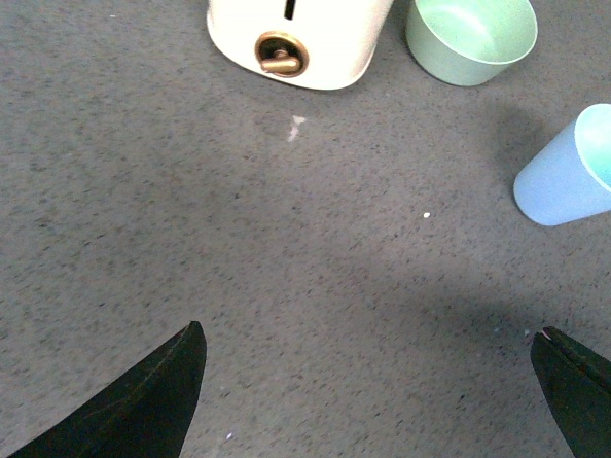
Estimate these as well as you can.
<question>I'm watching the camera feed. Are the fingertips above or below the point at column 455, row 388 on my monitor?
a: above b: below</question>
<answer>a</answer>
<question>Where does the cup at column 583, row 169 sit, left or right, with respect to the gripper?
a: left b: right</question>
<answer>b</answer>
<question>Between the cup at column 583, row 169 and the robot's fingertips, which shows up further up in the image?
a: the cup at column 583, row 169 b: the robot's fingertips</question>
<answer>a</answer>
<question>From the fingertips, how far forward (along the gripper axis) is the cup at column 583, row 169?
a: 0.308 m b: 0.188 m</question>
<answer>b</answer>
